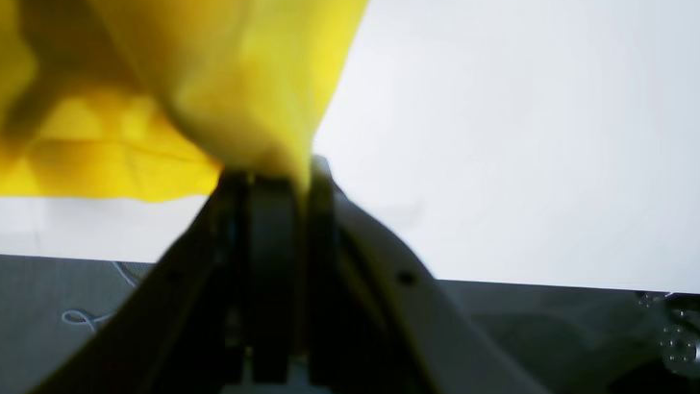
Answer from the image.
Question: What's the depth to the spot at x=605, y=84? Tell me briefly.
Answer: The depth of the spot at x=605, y=84 is 7.4 in.

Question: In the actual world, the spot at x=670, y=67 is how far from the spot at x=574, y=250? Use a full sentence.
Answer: distance from the spot at x=670, y=67 to the spot at x=574, y=250 is roughly 3.3 in

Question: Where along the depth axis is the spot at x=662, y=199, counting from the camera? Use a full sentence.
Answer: Measured from the camera, the spot at x=662, y=199 is 9.4 in away.

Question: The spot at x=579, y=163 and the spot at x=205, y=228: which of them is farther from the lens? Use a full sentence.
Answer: From the camera's viewpoint, the farther of the spot at x=579, y=163 and the spot at x=205, y=228 is the spot at x=579, y=163.

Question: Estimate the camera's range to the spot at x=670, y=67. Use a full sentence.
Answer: Seen from the camera, the spot at x=670, y=67 lies at a depth of 7.6 in.

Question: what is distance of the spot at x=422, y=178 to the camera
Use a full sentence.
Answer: From the viewpoint of this photo, the spot at x=422, y=178 is 7.4 in away.

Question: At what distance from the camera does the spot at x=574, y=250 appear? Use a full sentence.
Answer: Seen from the camera, the spot at x=574, y=250 lies at a depth of 9.5 in.

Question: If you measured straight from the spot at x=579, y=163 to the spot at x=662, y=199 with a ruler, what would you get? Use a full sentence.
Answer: The actual distance between the spot at x=579, y=163 and the spot at x=662, y=199 is close to 2.2 in.

